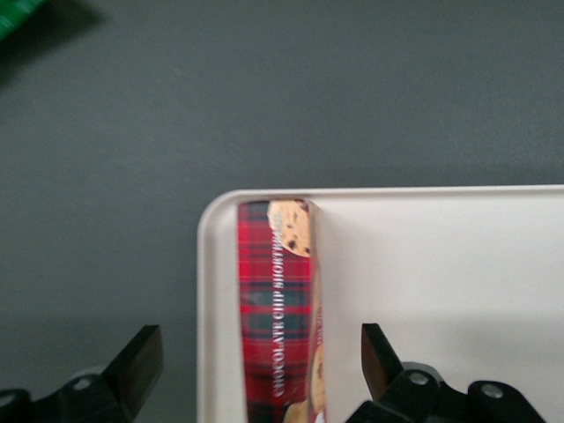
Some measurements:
How much distance separates the camera from the tartan red cookie box at (278, 308)? In millimeters, please.

It's roughly 160 mm from the lens.

Which of the two, the spot at pixel (137, 358) or the spot at pixel (219, 72), is further from the camera?

That would be the spot at pixel (219, 72).

depth of the tray at (441, 291)
In millimeters, please.

245 mm or so.

Camera distance of the spot at pixel (191, 241)? In millimeters, please.

I'd estimate 260 mm.

Tell me the distance from the viewpoint to the spot at pixel (300, 35). In millimeters, please.

The camera is 262 mm from the spot at pixel (300, 35).

How distant is the spot at pixel (390, 121) from the tray at (441, 291)? In millimeters, please.

My estimate is 130 mm.

Distance of the spot at pixel (408, 15) from the lens? In millimeters, please.

Maybe 259 mm.

Depth reading at the spot at pixel (234, 102)? In millimeters, please.

262 mm.

